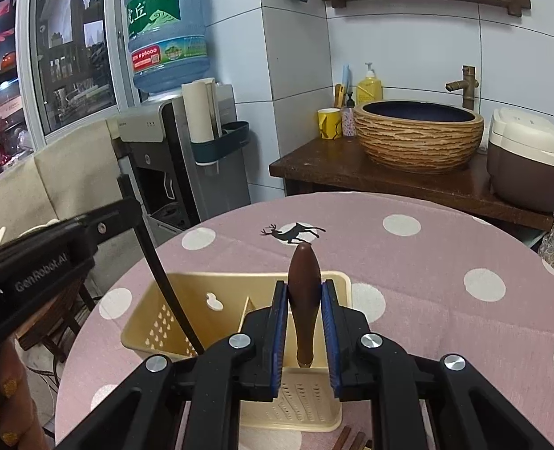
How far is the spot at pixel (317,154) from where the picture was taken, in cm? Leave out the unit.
82.3

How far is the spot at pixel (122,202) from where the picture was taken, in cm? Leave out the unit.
14.0

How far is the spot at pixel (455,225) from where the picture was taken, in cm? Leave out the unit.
42.2

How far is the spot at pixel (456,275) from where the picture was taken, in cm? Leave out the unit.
33.0

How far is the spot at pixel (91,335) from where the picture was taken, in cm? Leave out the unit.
33.0

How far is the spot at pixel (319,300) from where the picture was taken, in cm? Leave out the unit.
11.4

